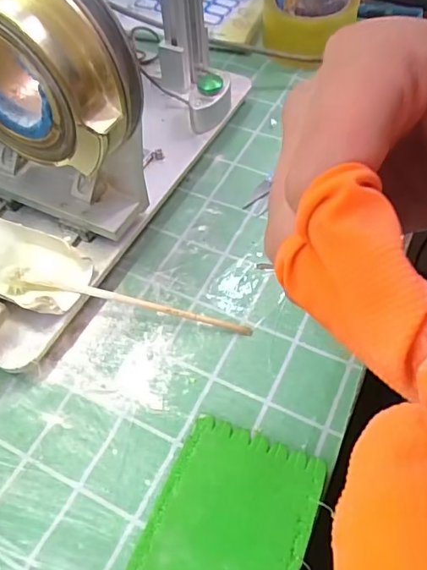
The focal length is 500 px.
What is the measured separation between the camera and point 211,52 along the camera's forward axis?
0.535 m

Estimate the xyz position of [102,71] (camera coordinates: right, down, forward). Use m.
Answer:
(-0.056, -0.108, 0.251)

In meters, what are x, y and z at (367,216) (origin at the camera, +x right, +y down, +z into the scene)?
(0.034, -0.015, 0.108)

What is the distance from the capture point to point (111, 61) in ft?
0.811

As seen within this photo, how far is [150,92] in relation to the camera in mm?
459

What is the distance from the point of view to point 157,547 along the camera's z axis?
255 millimetres

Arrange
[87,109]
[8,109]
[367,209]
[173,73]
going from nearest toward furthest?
[367,209]
[87,109]
[8,109]
[173,73]

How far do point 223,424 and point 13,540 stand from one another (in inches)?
5.13

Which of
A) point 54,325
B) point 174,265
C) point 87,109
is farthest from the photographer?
point 174,265

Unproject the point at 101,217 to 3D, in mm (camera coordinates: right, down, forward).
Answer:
(-80, -48, 354)

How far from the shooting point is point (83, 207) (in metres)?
0.360

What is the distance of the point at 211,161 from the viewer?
0.447m

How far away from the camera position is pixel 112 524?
0.274 meters

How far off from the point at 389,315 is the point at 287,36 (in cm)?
47.1

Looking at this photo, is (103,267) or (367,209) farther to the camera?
(103,267)

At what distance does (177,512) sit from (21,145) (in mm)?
230

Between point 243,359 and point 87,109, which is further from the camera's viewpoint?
point 243,359

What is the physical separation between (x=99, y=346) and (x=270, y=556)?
0.170 m

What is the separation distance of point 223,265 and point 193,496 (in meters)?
0.169

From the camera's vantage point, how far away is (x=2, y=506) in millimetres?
282

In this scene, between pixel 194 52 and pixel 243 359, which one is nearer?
pixel 243 359

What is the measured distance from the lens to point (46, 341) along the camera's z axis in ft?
1.057

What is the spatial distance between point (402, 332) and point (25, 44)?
221mm
